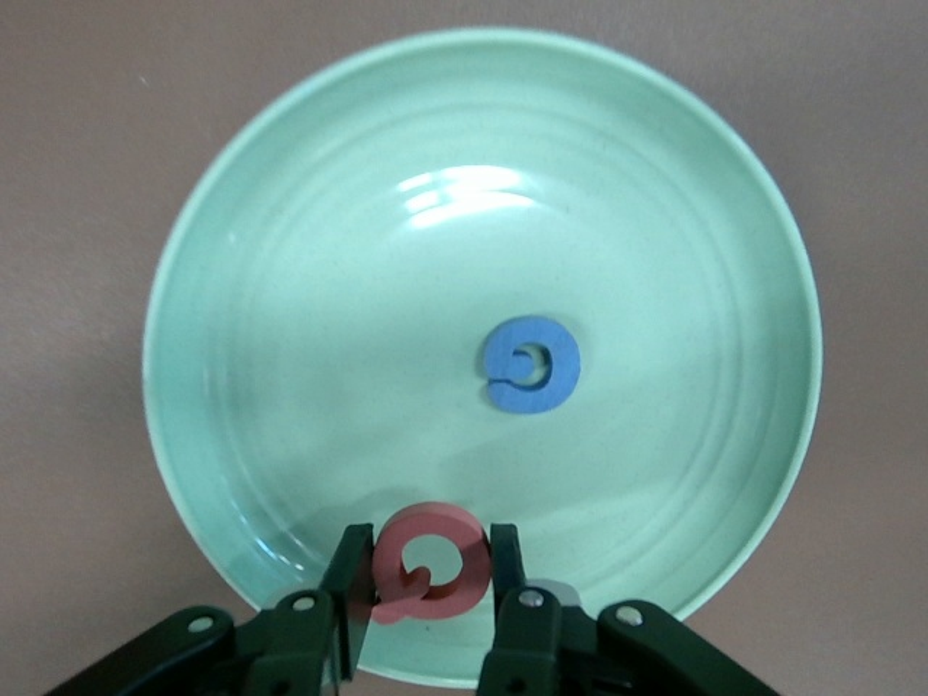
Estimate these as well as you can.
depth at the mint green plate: 171 mm
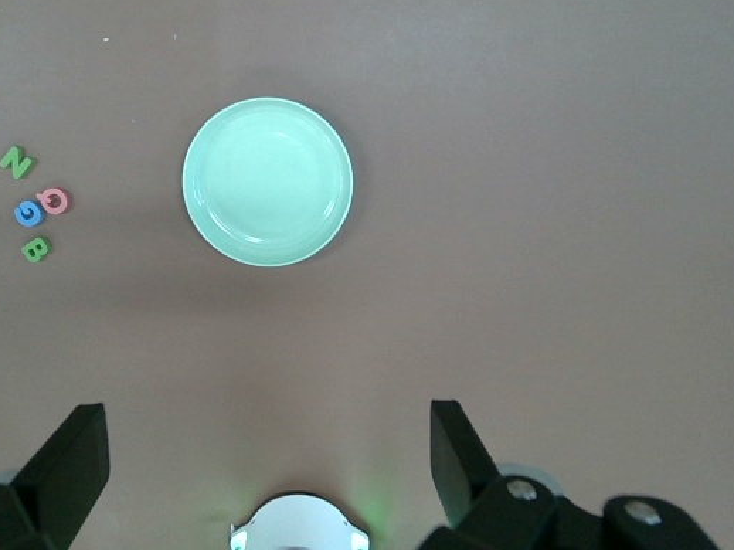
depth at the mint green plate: 654 mm
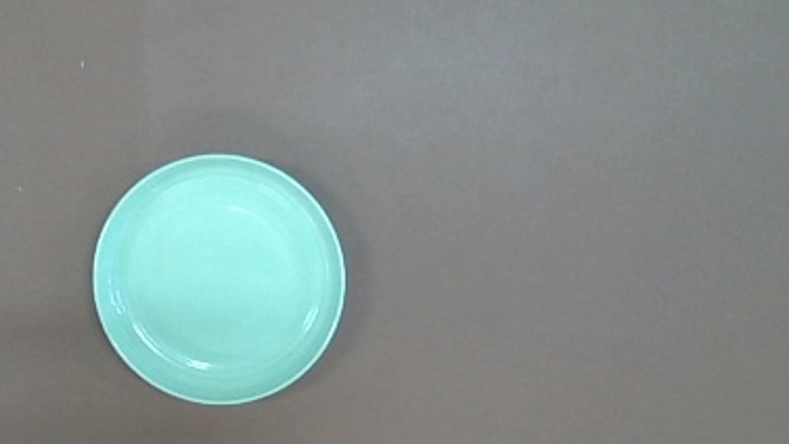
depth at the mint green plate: 654 mm
